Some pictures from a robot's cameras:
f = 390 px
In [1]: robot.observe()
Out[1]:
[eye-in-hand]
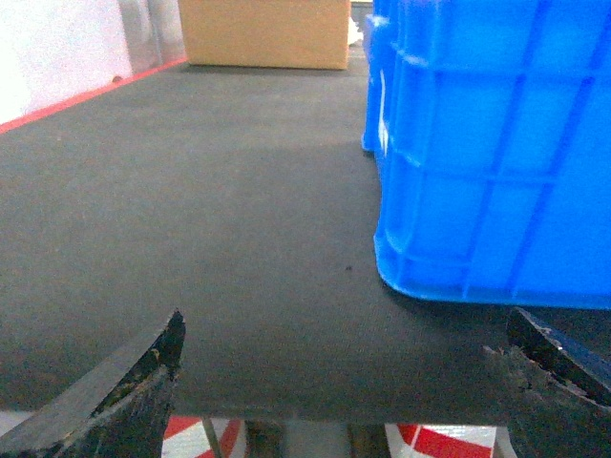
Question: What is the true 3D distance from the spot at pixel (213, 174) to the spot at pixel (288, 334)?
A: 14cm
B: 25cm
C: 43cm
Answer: B

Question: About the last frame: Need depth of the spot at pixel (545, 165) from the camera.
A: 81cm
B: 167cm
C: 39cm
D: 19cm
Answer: D

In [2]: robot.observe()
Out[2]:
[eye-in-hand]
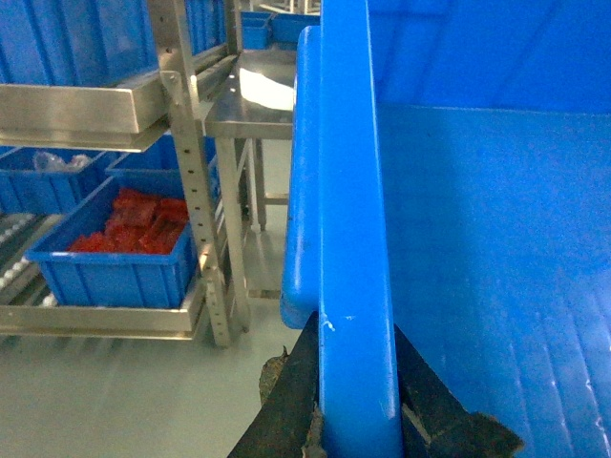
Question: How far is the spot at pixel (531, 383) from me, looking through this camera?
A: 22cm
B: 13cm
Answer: A

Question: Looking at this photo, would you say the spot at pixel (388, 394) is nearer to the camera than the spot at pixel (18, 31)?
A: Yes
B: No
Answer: A

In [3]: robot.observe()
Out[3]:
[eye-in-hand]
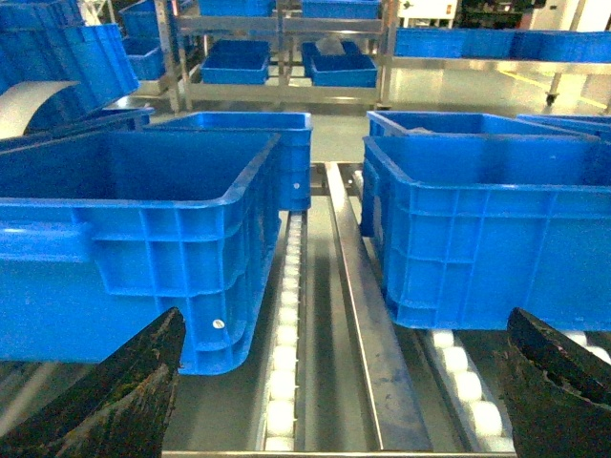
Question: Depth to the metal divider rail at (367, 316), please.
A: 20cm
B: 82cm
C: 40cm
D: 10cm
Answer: C

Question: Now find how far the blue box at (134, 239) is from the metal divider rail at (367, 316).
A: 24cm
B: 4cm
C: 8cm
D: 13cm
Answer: A

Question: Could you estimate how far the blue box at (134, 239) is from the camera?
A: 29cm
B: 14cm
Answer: A

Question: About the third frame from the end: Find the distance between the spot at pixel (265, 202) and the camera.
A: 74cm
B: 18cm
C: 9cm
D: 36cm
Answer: D

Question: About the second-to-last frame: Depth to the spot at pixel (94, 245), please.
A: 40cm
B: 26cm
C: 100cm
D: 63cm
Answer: C

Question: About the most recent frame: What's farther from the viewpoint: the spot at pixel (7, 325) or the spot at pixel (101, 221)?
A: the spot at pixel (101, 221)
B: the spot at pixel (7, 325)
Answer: B

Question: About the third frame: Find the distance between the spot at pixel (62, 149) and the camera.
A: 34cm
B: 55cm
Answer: B

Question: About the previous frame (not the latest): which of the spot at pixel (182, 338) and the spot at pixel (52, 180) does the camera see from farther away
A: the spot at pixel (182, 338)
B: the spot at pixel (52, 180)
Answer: B

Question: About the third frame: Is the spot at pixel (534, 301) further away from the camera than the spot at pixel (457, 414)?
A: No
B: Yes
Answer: B

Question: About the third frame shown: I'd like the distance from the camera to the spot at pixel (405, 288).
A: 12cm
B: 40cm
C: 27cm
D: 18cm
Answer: B

